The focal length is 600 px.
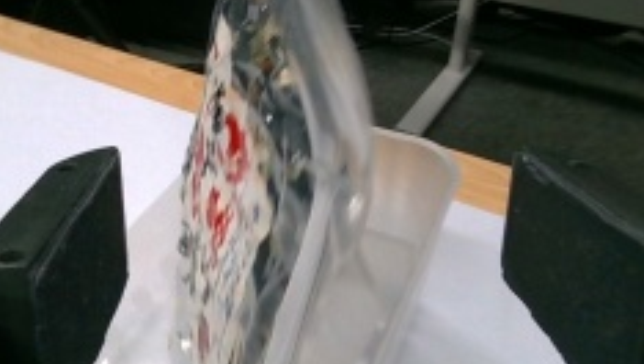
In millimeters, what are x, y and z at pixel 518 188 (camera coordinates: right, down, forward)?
(31, 1, 98)

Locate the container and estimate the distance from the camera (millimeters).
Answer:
[403,213], 307 millimeters

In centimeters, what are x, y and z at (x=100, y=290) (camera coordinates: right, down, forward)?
(-3.2, 1.6, 8.6)

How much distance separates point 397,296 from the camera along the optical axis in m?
0.31

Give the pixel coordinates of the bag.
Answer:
(260, 213)

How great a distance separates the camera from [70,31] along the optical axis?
154.1cm

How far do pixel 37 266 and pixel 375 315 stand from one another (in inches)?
10.48

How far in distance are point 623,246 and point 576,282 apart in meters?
0.01

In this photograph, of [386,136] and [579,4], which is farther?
[579,4]

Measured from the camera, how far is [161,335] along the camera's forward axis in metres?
0.31

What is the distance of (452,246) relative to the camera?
1.212ft

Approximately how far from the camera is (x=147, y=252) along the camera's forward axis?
34.3cm

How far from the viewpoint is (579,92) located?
1724 millimetres

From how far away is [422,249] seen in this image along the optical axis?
0.29 metres

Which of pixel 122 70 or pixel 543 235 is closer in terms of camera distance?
pixel 543 235

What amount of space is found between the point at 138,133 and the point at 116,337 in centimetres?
17.9

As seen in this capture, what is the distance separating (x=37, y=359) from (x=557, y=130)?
5.398 ft

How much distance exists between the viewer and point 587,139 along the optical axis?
5.115 ft

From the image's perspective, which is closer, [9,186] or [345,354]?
[345,354]
